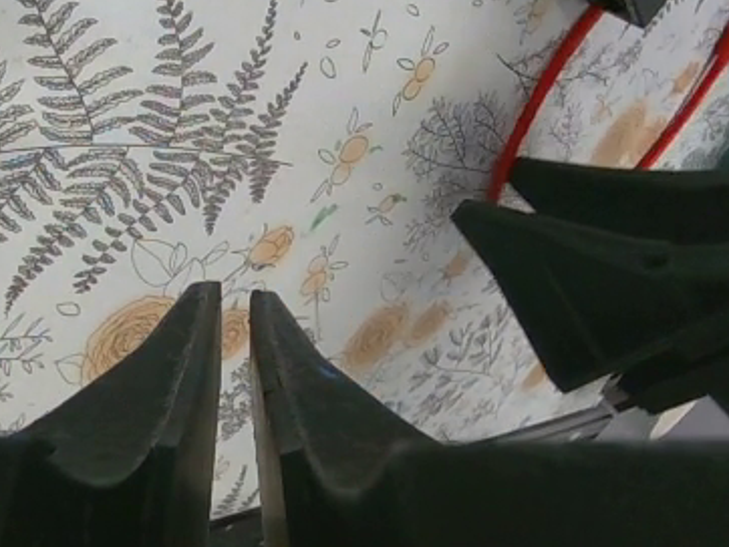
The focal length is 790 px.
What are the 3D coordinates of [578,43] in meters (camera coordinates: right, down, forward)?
(0.087, -0.095, 0.333)

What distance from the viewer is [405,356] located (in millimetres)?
416

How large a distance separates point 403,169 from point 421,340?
13.7 centimetres

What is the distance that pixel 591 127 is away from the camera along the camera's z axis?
15.71 inches

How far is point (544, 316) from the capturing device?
1.040ft

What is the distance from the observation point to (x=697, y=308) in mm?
273

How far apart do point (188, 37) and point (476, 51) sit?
0.424 feet

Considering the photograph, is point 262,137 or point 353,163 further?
point 353,163

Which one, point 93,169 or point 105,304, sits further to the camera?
point 105,304

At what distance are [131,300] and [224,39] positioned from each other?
0.287ft

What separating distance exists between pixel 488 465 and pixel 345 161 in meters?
0.24

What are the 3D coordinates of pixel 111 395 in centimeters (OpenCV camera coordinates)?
(-2.9, 1.4, 8.8)

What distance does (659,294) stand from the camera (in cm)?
28.3

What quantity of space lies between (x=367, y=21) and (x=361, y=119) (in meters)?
0.04

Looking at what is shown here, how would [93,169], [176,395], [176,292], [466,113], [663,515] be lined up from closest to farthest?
[663,515] → [176,395] → [93,169] → [176,292] → [466,113]

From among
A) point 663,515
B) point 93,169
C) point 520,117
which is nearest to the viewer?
point 663,515

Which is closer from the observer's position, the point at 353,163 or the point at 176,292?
the point at 176,292

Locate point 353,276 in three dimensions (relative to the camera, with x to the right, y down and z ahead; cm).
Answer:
(-0.5, 0.1, 32.7)

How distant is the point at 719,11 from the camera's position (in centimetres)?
42.4

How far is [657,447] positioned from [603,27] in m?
0.34

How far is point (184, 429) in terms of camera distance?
8.7cm

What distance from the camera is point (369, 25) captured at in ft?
0.78

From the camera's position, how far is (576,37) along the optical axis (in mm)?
329
